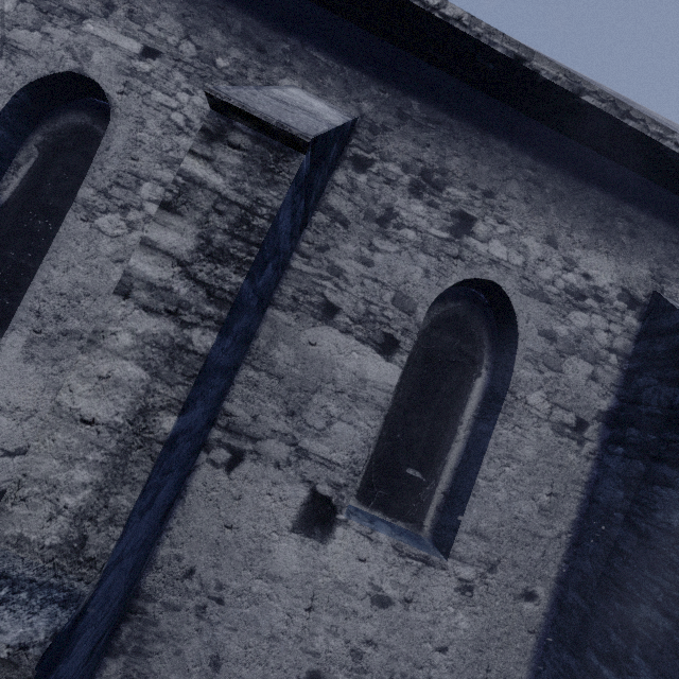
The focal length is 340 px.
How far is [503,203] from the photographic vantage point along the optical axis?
354 centimetres

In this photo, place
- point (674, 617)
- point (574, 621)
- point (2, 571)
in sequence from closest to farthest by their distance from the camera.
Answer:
point (2, 571) → point (674, 617) → point (574, 621)

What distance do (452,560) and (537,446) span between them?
4.51ft

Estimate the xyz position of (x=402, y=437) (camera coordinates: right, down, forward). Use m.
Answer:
(0.67, 1.05, 3.62)

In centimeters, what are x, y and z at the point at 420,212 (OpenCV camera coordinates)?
(82, -128, 343)

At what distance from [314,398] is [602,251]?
341cm

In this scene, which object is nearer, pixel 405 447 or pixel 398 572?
pixel 398 572

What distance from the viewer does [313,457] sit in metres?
3.13

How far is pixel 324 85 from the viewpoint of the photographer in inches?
135

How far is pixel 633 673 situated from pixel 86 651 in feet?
12.6

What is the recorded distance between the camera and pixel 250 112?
6.62ft

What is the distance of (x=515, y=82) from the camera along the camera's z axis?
3303 mm

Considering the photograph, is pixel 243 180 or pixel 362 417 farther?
pixel 362 417

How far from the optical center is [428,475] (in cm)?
362

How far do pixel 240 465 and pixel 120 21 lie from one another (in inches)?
171

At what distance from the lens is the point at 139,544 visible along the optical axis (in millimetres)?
2295

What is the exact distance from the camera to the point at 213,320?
77.0 inches

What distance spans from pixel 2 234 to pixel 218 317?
9.92ft

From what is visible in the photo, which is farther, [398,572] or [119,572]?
[398,572]

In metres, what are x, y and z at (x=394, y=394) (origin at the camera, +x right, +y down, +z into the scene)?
(0.59, 0.59, 3.65)

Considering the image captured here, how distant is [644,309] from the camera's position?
11.9ft

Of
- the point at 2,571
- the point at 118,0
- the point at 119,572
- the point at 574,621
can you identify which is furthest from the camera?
the point at 118,0

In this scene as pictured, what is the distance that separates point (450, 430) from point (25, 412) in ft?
13.0
